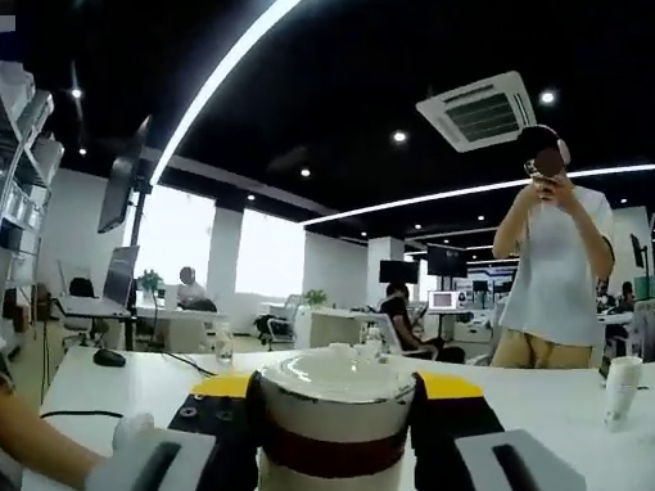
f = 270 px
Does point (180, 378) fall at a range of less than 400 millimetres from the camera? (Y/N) N
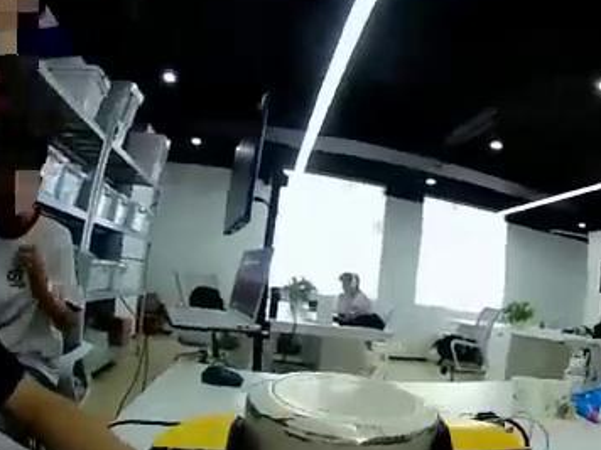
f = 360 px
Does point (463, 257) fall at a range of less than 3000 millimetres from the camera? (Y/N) N
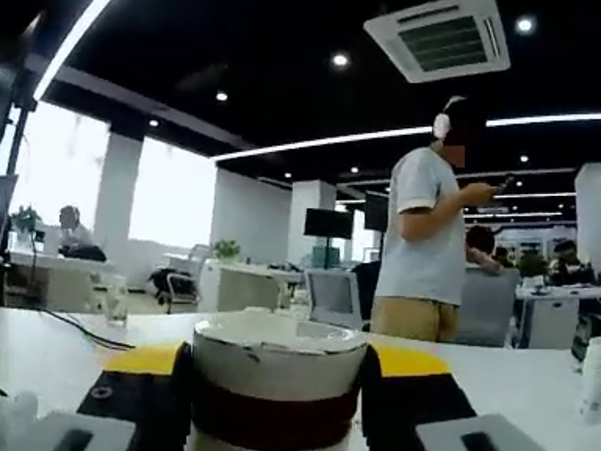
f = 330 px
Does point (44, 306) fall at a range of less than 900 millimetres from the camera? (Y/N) N
